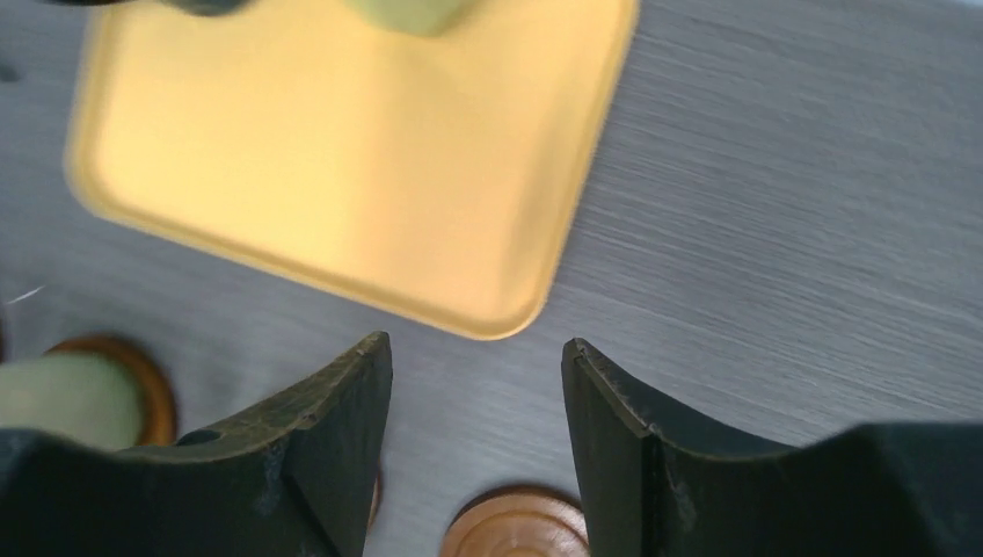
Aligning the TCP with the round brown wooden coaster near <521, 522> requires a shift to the right.
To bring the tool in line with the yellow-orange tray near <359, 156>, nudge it left.
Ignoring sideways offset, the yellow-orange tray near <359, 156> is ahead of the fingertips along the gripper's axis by 6.6 in.
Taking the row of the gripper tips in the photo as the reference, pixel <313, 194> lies above it.
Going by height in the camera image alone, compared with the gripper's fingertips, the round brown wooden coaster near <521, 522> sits lower.
